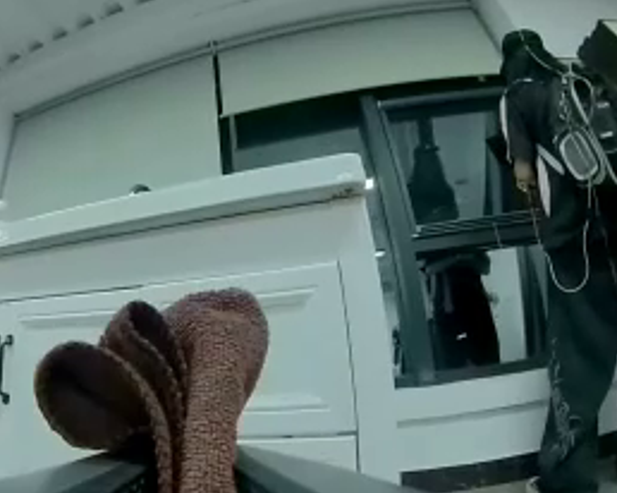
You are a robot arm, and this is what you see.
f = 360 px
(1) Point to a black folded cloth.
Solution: no black folded cloth in view
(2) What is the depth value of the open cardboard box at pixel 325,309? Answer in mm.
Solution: no open cardboard box visible
(3) Checking: how far is the cabinet at pixel 87,329 from my camera right now? Answer in mm.
Solution: 484
(4) Distance of the cloth at pixel 173,458 from the lens? Answer in mm.
Solution: 78
